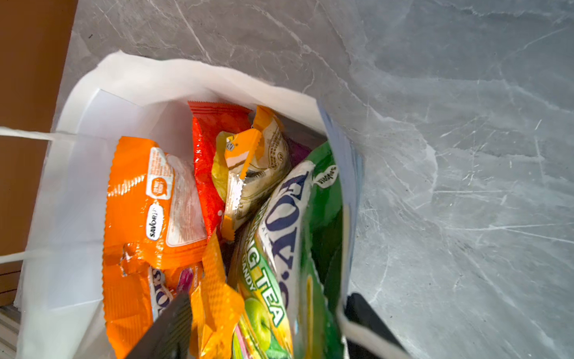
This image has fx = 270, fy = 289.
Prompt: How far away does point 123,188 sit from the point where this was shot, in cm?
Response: 15.8 cm

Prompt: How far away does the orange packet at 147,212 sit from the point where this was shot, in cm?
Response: 15.8 cm

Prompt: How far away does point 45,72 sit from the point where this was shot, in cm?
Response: 55.3 cm

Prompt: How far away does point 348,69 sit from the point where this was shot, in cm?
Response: 36.5 cm

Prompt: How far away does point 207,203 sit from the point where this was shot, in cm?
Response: 17.3 cm

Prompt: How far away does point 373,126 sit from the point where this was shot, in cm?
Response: 35.1 cm

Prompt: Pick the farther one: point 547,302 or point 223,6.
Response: point 223,6

